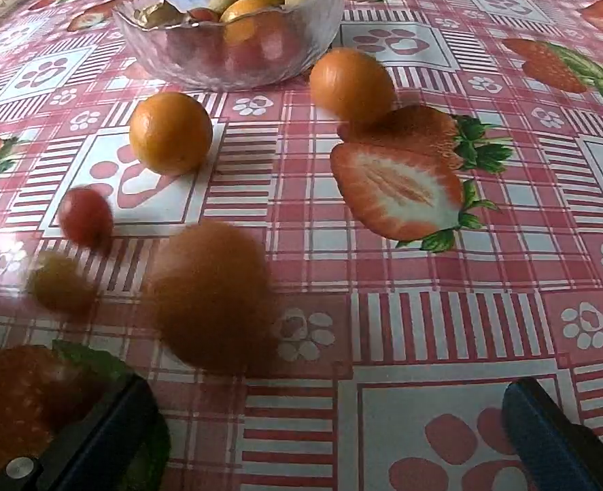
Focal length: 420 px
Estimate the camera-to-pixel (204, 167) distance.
17.5 centimeters

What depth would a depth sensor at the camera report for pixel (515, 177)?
16.5 centimeters

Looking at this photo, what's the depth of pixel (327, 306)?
13.2 centimeters

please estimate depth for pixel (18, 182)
18.1 centimeters

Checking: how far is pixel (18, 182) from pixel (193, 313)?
14.8 centimeters

